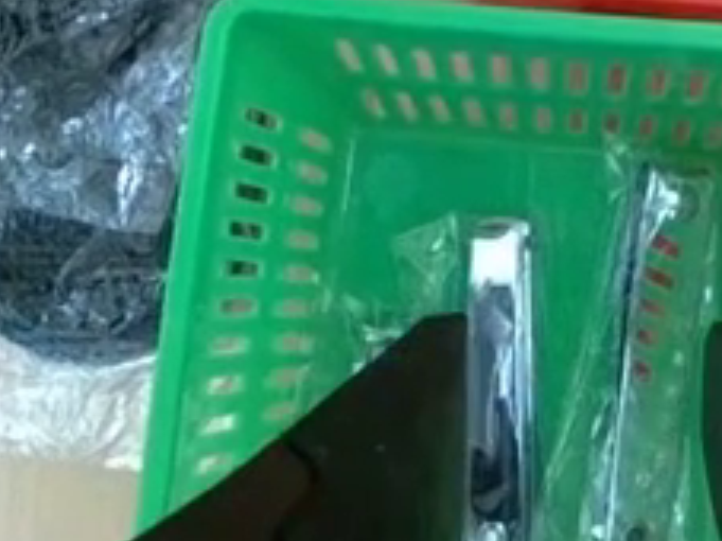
Could you estimate how far the spot at (698, 249) is from the camera (centimetres)? approximately 20.6 centimetres
The green basket at (303, 141) — depth (centimetres)? approximately 20.8 centimetres
the spot at (176, 482) or the spot at (68, 463) nearer to camera the spot at (176, 482)
Which is the more distant of the spot at (558, 116) and the spot at (11, 529)? the spot at (11, 529)
Is the spot at (628, 36) further back in the scene than the spot at (415, 135)? True or false? false
I'd like to know the distance between the spot at (11, 529) and the spot at (415, 135). (Unit: centimetres) approximately 12.5 centimetres
The green basket at (303, 141) to the spot at (558, 116), how far (centimetres)? approximately 5.1 centimetres
